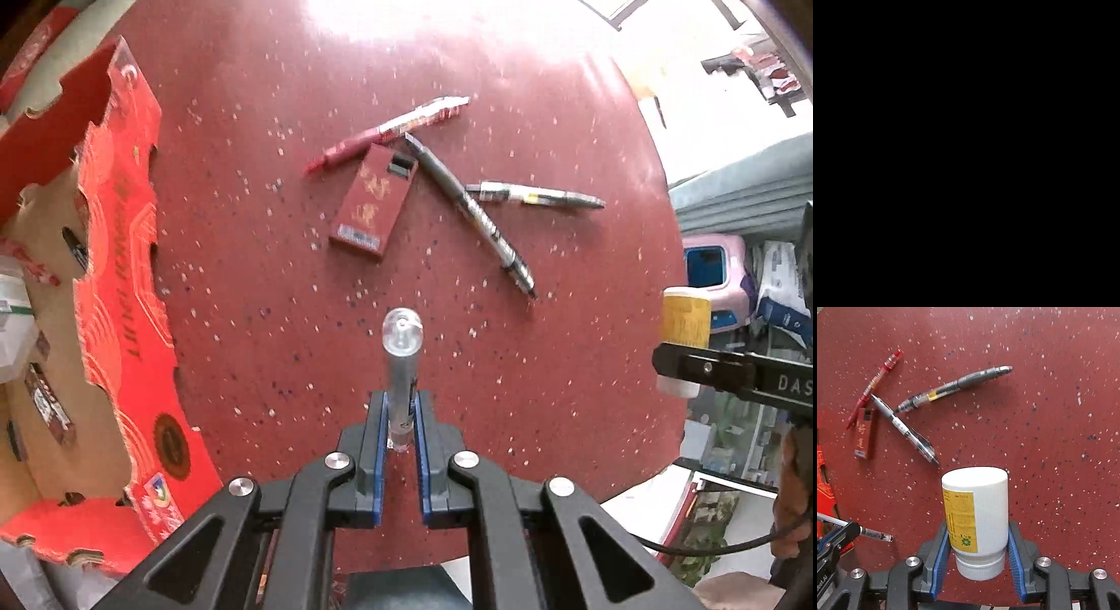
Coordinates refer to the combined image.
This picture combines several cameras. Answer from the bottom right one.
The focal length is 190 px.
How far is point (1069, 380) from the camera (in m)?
0.153
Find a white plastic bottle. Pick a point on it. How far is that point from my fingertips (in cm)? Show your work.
Where the fingertips would meet: pixel (979, 529), depth ≈ 12.9 cm
White plastic bottle: pixel (980, 513), depth ≈ 8.8 cm
Ahead = object depth - fingertip depth = 8.8 - 12.9 = -4.1 cm
Right of the fingertips ≈ 0.0 cm
Down from the fingertips ≈ -2.0 cm
Distance = √(ahead² + right² + down²) = √((-4.1)² + 0.0² + (-2.0)²) = 4.6 cm
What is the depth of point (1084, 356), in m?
0.143
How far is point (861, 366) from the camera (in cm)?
21.4
